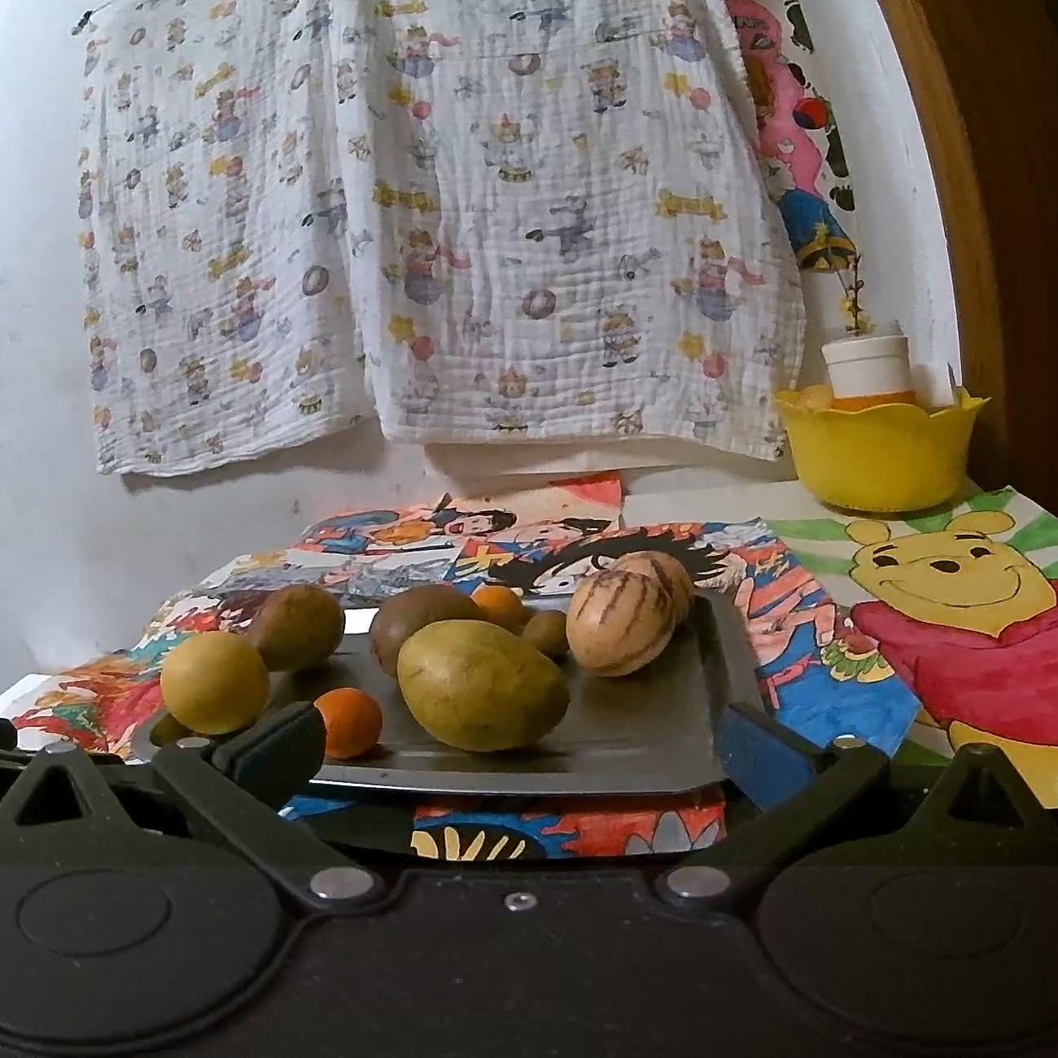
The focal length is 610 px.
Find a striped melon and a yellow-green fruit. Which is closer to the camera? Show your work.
Striped melon: at (620, 615), depth: about 28.2 cm
Yellow-green fruit: at (480, 688), depth: about 22.7 cm
Depths: 22.7 < 28.2
Closer to the camera: yellow-green fruit
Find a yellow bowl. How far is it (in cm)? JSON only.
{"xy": [891, 456], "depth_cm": 42.1}
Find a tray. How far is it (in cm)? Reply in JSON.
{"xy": [638, 732], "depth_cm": 25.3}
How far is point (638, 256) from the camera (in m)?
0.564
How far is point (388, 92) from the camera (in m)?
0.531
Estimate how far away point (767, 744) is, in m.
0.103
